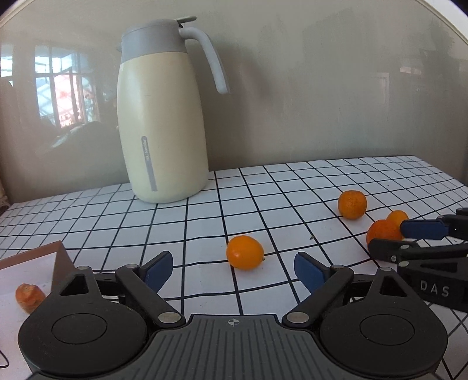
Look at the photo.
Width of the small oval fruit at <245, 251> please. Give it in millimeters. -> 34 mm
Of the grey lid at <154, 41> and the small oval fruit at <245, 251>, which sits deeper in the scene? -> the grey lid
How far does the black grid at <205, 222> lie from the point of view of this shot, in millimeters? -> 269 mm
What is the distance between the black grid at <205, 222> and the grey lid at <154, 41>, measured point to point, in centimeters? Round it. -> 25 cm
